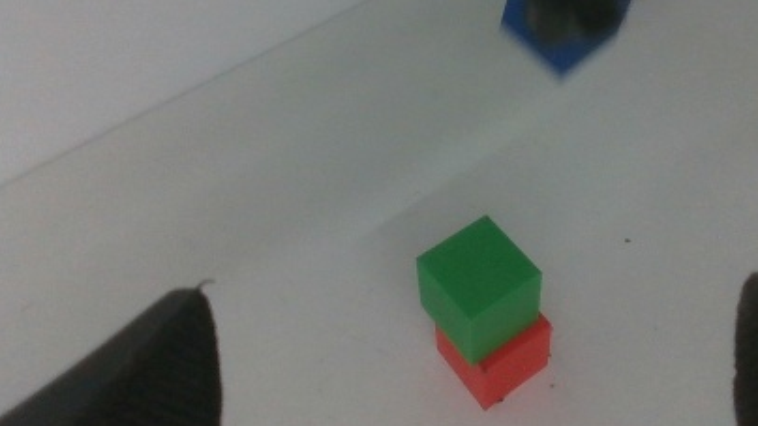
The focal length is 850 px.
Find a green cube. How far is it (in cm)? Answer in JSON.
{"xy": [479, 276], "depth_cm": 45.2}
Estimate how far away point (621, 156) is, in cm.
63.6
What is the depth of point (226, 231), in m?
0.615
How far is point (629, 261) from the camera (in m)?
0.575
